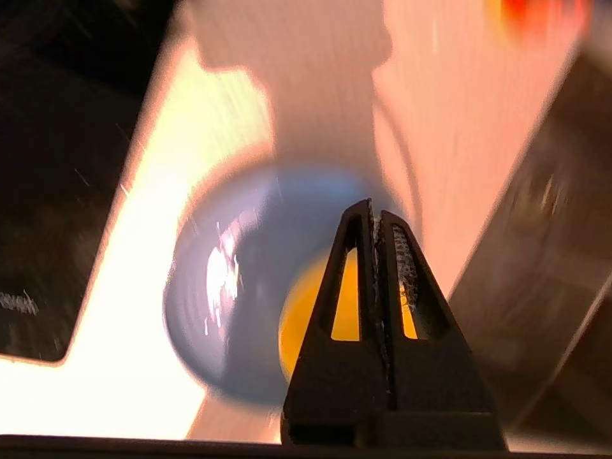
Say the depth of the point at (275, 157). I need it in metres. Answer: 0.309 metres
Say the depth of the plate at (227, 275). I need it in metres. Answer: 0.310 metres
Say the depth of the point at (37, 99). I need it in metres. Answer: 0.271 metres
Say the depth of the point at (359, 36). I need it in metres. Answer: 0.310 metres
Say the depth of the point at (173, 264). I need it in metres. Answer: 0.303 metres
